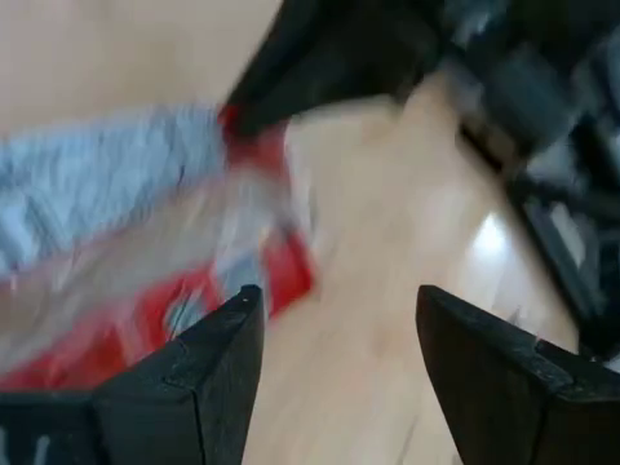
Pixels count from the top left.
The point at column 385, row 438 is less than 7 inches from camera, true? No
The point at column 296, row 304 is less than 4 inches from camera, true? No
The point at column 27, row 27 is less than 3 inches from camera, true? No
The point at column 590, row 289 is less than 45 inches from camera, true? Yes
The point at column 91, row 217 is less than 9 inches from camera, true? Yes
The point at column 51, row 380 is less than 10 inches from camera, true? Yes
